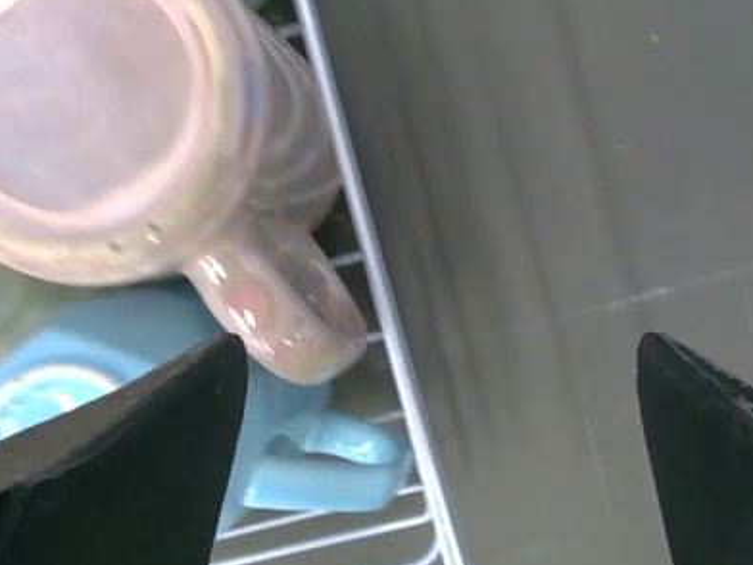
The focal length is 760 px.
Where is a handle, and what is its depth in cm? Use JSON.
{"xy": [264, 277], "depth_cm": 19.4}
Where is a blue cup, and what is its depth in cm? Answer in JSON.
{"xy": [302, 437], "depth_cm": 23.3}
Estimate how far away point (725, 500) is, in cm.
10.2
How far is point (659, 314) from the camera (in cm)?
29.8
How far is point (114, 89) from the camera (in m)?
0.175
